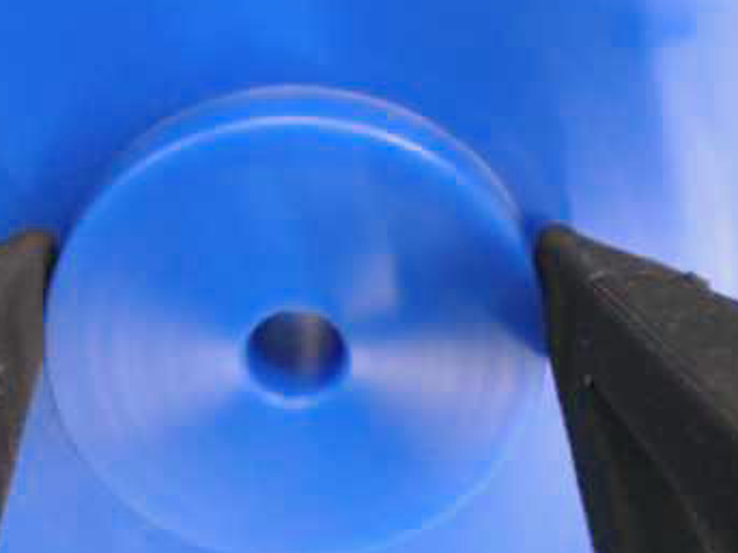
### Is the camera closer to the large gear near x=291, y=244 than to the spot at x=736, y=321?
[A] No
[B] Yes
[A] No

